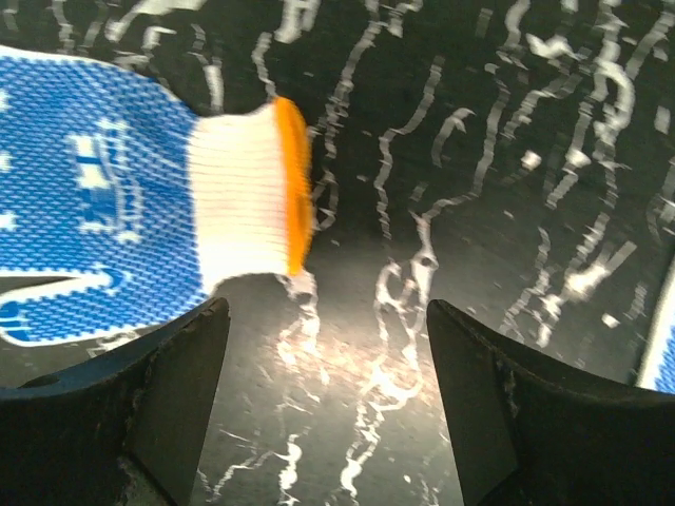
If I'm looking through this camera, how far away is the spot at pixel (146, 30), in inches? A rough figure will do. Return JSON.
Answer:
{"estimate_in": 7}
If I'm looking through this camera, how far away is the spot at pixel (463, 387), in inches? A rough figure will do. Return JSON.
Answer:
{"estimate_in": 4}
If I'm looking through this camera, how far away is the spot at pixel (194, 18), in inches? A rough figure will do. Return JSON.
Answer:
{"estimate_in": 7}
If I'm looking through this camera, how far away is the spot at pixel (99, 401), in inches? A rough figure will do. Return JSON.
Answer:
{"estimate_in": 3}
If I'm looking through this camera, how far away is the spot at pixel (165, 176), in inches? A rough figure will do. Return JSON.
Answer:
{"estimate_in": 7}
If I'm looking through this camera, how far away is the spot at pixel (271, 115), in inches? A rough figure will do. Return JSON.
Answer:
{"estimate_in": 7}
